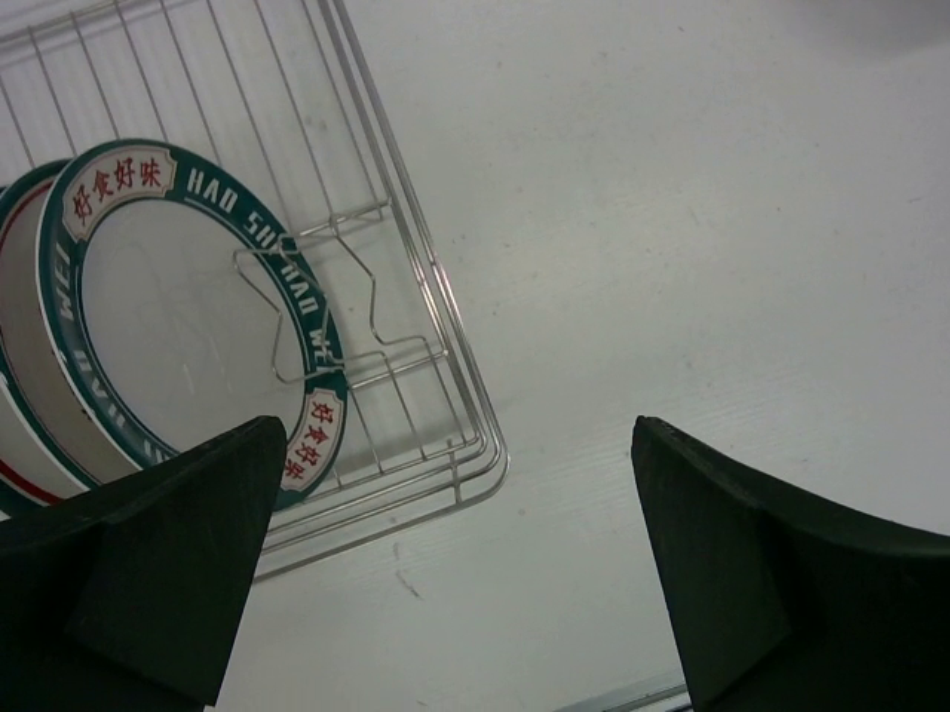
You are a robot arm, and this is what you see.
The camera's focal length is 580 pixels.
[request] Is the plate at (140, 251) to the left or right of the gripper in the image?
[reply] left
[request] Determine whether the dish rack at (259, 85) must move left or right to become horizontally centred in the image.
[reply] right
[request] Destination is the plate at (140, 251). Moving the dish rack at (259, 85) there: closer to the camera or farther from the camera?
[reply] closer
